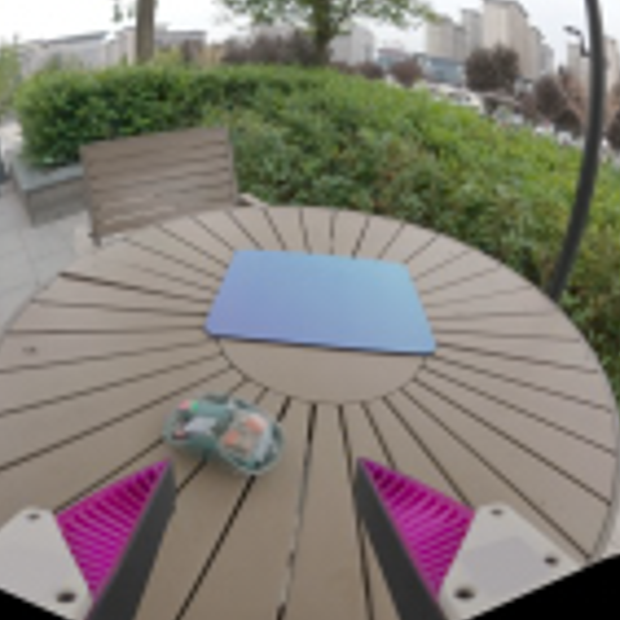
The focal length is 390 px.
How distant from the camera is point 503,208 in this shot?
1.529m

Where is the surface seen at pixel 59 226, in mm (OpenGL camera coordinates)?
(-1897, 663, -2448)

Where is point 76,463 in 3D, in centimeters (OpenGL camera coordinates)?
(-18.5, -12.5, -25.0)

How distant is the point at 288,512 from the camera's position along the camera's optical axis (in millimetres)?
252

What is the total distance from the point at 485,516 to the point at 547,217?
65.78 inches

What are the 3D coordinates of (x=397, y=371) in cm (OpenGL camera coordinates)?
(9.2, -6.3, -38.9)

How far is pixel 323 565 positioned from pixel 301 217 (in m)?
0.615

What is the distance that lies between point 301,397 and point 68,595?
0.298 m

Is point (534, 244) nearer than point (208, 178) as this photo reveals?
No

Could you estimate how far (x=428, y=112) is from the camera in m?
2.617

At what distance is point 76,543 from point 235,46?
5947 millimetres

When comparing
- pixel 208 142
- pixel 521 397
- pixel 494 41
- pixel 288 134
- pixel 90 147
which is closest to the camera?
pixel 521 397

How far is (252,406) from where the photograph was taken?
30.7 centimetres

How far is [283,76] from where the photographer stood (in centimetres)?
326.1

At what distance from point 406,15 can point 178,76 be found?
398.7 centimetres

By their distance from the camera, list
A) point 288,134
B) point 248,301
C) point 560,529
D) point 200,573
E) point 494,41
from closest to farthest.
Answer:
point 200,573
point 560,529
point 248,301
point 288,134
point 494,41

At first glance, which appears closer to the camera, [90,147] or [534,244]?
[90,147]

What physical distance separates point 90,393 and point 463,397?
368 mm

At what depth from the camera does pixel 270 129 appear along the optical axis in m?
2.359

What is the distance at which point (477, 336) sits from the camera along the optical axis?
45.1 centimetres

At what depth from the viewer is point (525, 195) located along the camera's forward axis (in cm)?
144.4

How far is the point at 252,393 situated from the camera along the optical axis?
347 millimetres

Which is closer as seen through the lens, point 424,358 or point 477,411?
point 477,411
